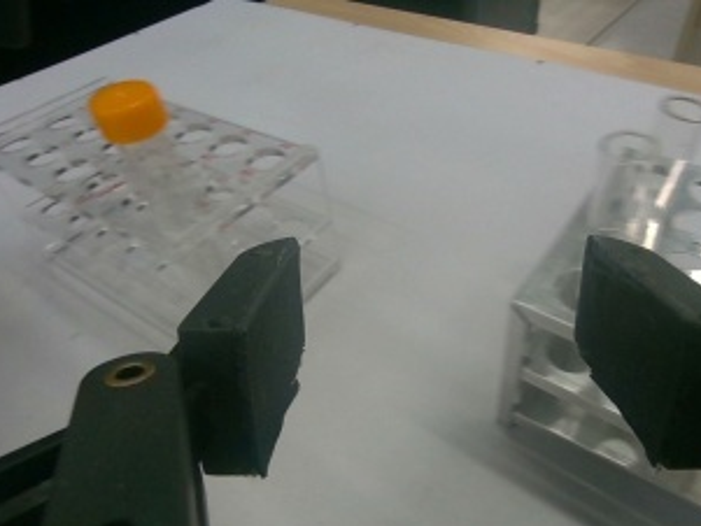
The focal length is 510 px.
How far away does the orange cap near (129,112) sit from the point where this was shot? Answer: 15 centimetres
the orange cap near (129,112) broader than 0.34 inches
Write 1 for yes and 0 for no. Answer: 1
